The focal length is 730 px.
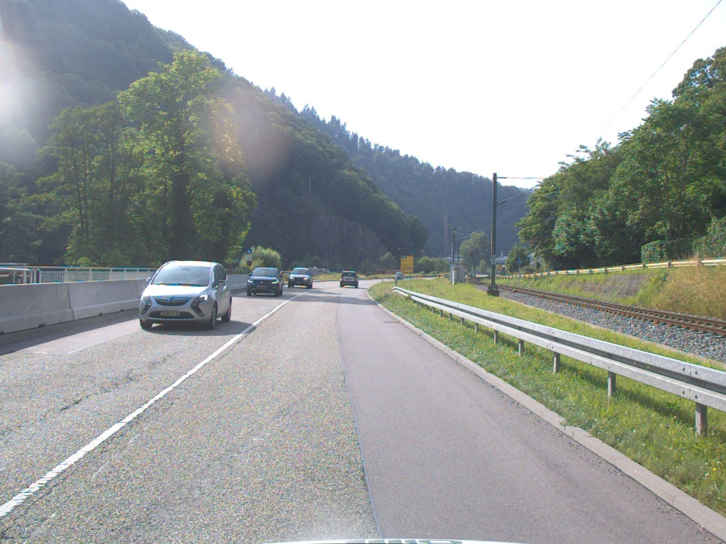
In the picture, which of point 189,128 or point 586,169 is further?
point 586,169

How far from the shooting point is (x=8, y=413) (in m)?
7.76

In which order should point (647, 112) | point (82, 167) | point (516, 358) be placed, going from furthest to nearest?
point (82, 167) → point (647, 112) → point (516, 358)

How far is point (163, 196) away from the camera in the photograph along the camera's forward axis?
190 feet

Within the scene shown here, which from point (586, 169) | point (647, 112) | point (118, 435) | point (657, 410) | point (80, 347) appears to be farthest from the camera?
point (586, 169)

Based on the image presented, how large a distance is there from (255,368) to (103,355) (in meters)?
3.11

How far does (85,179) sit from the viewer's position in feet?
179

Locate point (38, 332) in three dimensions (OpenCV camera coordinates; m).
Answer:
(-6.83, 1.20, 15.45)

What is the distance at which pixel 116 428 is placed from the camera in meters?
7.08

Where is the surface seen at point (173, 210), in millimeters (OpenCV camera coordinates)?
(-15381, -4772, 59369)

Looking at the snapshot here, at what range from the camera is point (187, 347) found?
47.5 ft

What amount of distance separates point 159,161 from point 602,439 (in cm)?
5271

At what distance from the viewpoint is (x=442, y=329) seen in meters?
17.5

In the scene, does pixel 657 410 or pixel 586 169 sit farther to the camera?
pixel 586 169

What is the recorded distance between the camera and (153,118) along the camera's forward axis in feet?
179

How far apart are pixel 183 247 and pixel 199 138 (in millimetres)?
8592

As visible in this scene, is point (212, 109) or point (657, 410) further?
point (212, 109)

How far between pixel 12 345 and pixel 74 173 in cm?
4467

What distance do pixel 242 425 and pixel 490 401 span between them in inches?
122

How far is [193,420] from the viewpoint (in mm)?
7611

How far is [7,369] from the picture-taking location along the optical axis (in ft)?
36.0

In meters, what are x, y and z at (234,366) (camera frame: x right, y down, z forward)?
(-2.08, 1.45, 11.87)

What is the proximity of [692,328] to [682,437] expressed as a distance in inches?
587
